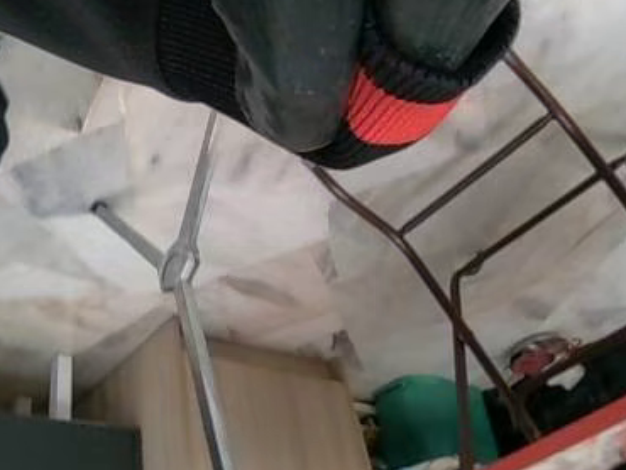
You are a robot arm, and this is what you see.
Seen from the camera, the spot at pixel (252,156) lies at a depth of 1202 mm.
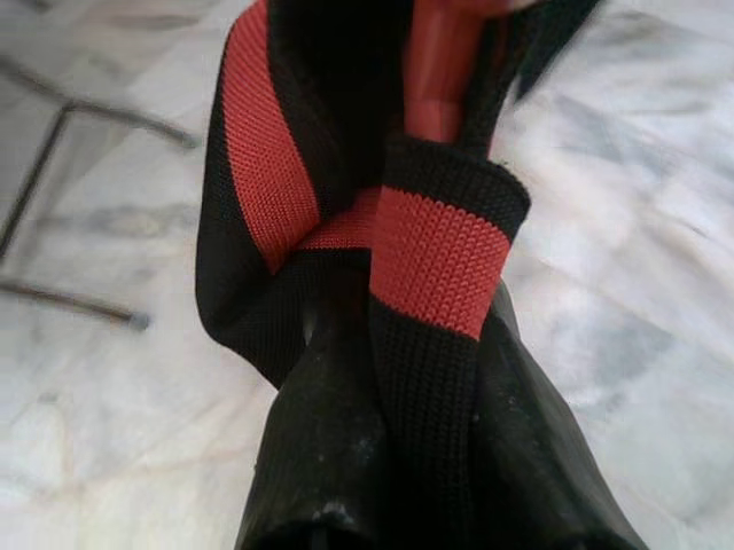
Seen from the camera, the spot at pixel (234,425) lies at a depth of 723 mm.
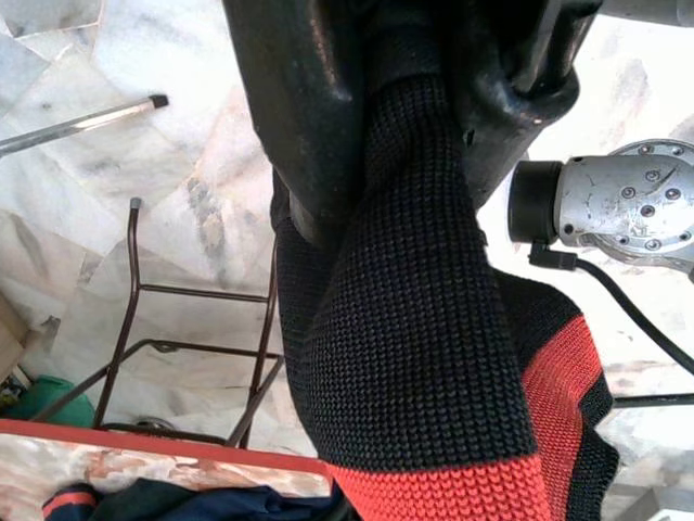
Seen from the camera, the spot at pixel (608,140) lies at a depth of 880 mm.
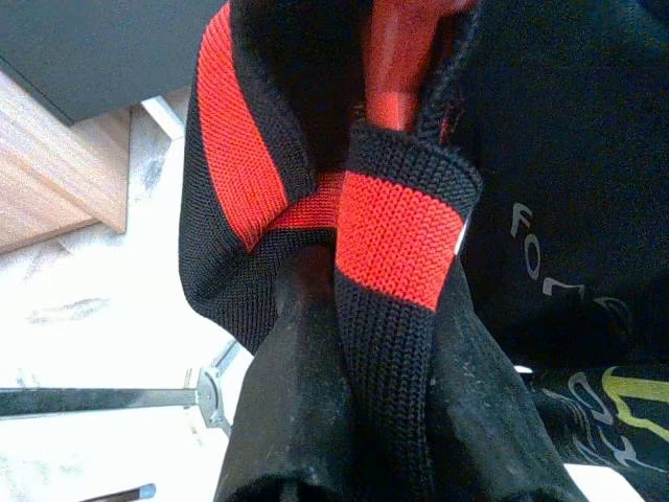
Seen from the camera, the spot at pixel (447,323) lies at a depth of 63 mm.
